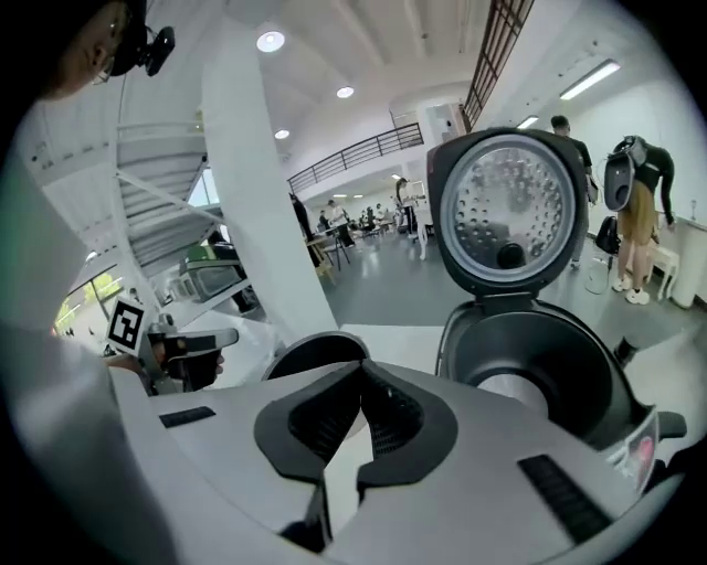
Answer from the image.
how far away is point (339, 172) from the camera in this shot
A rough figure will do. Its depth is about 538 centimetres.
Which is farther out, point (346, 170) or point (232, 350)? Probably point (346, 170).
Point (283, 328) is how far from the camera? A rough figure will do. It's 78 centimetres away.
